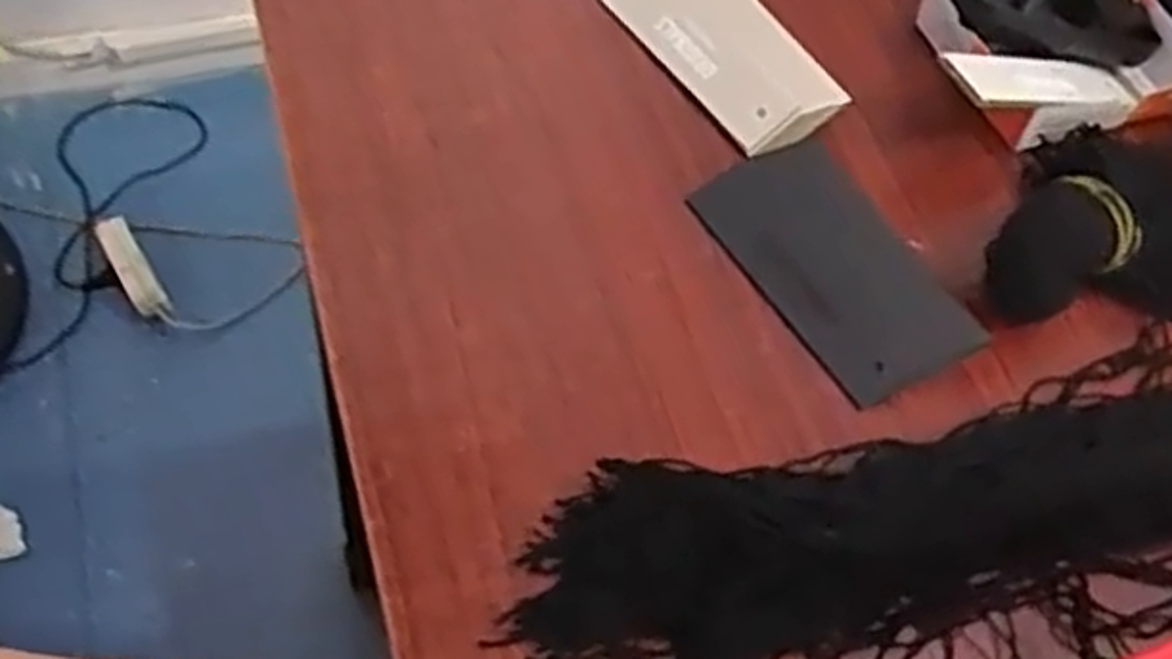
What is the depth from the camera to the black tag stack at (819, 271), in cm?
54.9
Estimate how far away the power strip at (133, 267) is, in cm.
141.9
